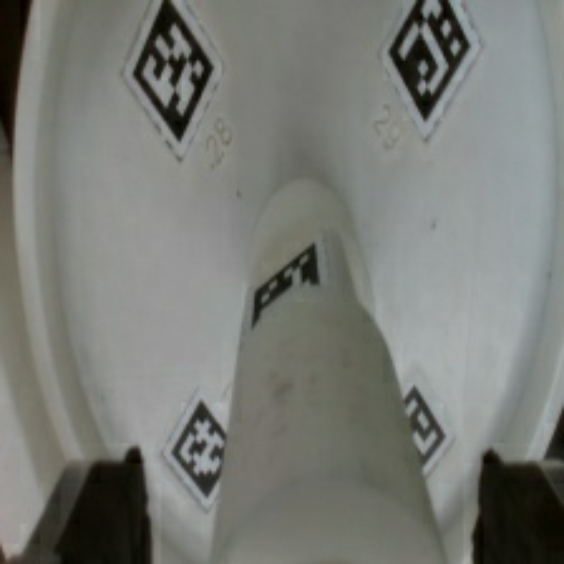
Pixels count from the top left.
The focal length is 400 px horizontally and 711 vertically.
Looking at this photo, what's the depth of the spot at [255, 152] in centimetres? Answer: ~14.3 centimetres
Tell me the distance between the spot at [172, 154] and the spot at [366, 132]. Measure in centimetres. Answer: ~6.9 centimetres
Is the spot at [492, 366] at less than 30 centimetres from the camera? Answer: Yes
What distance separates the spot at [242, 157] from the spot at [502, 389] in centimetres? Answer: ~11.6 centimetres
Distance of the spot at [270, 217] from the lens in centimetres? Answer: ~14.1 centimetres
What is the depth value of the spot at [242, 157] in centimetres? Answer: ~14.3 centimetres
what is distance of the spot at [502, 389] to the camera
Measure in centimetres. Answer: ~16.2 centimetres
